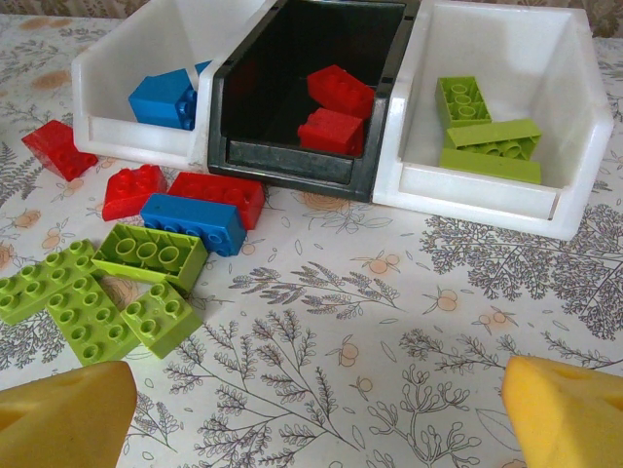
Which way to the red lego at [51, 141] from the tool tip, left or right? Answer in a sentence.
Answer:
In the photo, the red lego at [51, 141] is found to the left of the gripper.
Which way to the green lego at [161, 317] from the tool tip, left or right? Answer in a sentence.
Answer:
In the photo, the green lego at [161, 317] is found to the left of the gripper.
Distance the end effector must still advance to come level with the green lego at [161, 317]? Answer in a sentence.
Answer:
The green lego at [161, 317] lies ahead of the gripper tips, along the gripper axis, by 0.107 m.
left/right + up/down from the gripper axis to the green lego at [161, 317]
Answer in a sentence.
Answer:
The in-plane displacement from the gripper axis to the green lego at [161, 317] amounts to 0.088 m left and 0.063 m down.
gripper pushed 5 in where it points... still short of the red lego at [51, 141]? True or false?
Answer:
True.
